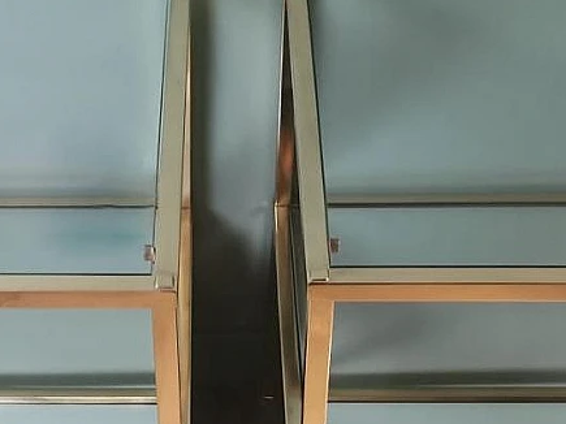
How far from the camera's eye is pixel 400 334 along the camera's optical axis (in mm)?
1324

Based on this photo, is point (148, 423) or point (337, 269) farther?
point (148, 423)

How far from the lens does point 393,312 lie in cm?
131

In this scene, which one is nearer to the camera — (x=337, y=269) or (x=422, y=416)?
(x=337, y=269)

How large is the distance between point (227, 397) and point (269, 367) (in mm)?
68

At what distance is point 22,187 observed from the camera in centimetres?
127

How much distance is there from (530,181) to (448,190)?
0.29ft

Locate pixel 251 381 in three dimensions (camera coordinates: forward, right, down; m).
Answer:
(1.55, -0.04, 0.21)

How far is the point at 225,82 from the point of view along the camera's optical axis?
128 centimetres

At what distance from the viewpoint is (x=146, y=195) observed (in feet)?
3.94

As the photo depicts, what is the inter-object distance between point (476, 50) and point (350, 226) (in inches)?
12.1

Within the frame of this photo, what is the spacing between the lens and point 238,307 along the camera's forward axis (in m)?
1.48

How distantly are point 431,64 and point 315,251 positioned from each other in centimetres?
41

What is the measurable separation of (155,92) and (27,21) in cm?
14

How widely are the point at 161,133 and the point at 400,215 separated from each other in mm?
259

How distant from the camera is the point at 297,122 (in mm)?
1046

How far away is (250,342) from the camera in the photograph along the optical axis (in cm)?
151

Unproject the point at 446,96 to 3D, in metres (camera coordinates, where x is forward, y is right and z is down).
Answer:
(1.28, 0.16, -0.11)

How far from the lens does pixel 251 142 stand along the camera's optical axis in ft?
4.35

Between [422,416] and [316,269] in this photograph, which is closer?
[316,269]

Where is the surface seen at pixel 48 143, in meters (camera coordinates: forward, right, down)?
(1.28, -0.24, -0.07)
